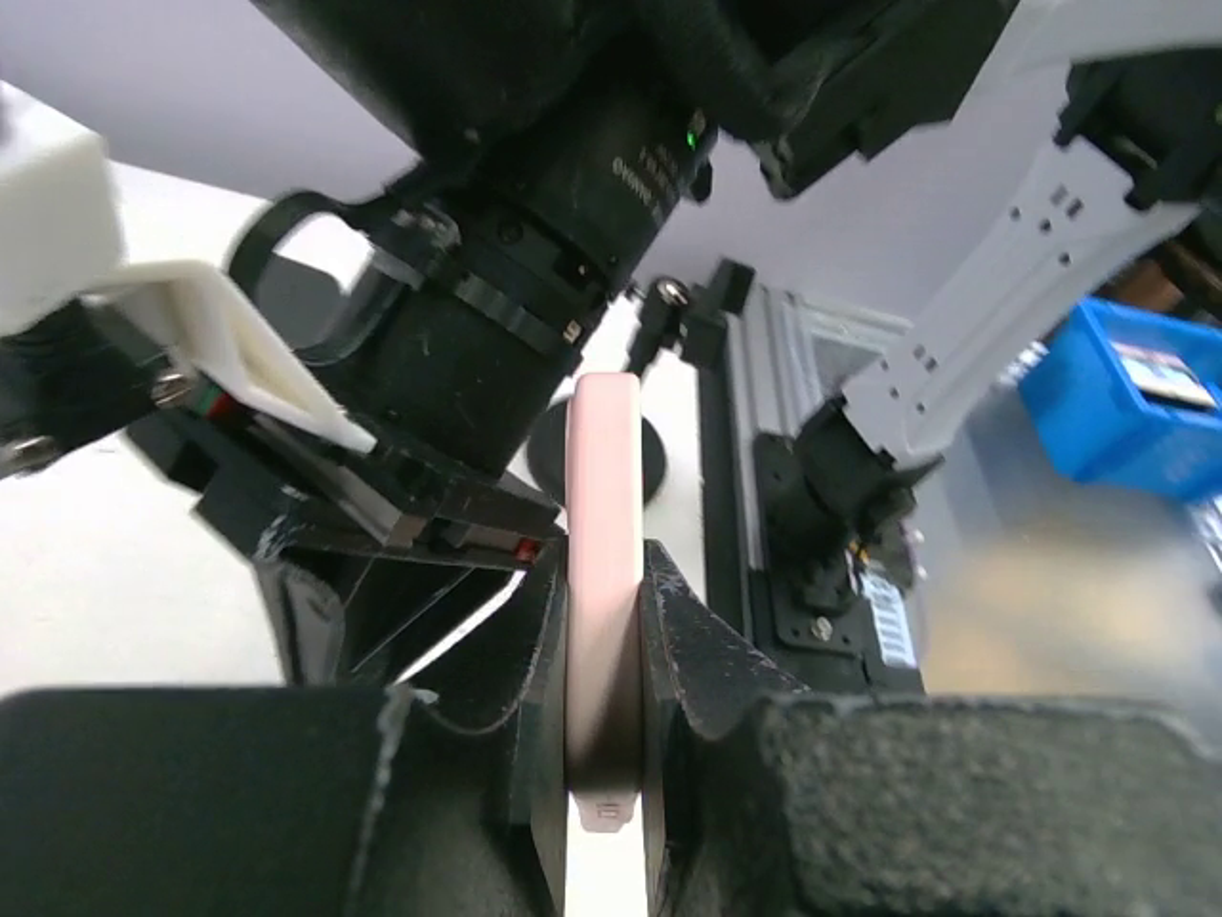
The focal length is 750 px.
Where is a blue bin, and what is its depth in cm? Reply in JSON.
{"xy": [1125, 392], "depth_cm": 68.1}
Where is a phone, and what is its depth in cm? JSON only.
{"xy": [608, 556], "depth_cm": 11.7}
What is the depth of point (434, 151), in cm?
15.7
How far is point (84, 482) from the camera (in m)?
0.465
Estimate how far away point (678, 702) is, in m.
0.071
